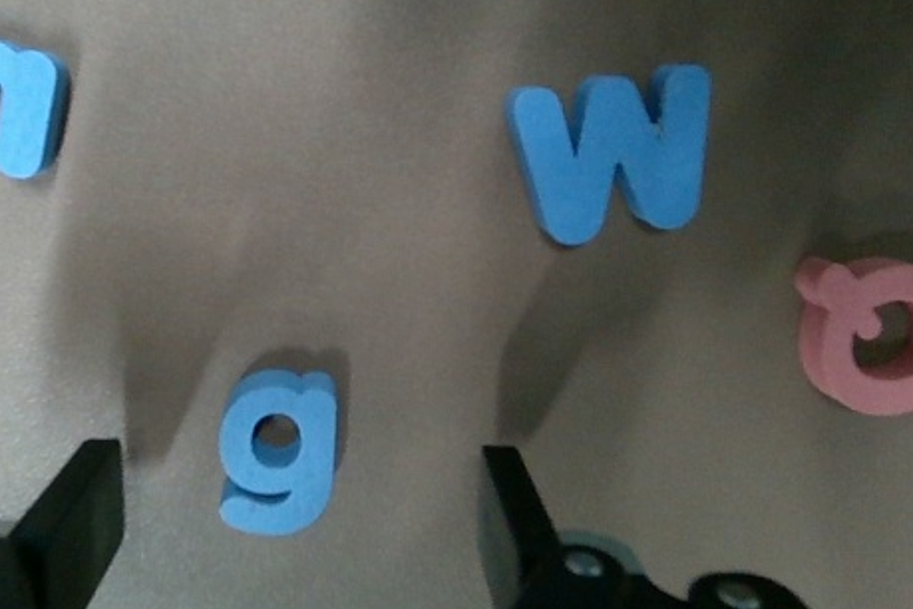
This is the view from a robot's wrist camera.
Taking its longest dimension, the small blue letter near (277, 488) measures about 1.4 in.
